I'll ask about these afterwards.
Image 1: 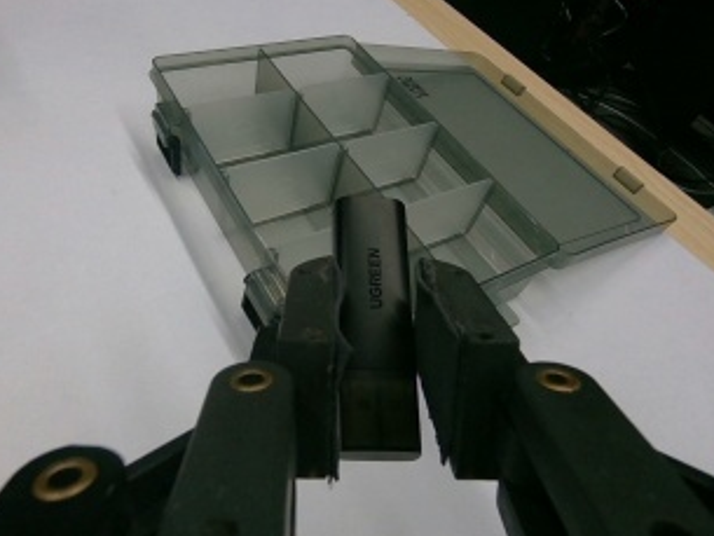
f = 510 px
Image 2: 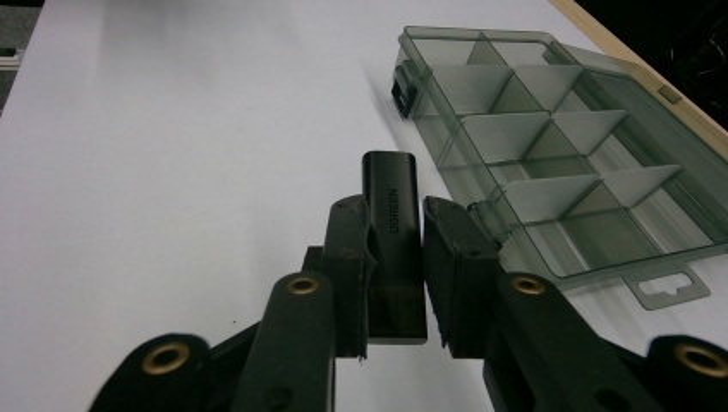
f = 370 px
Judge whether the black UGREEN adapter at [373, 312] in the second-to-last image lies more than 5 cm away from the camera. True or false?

True.

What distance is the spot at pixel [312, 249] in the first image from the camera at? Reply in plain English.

The camera is separated from the spot at pixel [312, 249] in the first image by 21.2 cm.

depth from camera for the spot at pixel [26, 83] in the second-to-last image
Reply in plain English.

The distance between the lens and the spot at pixel [26, 83] in the second-to-last image is 29.5 cm.

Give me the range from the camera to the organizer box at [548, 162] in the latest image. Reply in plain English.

Seen from the camera, the organizer box at [548, 162] in the latest image lies at a depth of 22.9 cm.

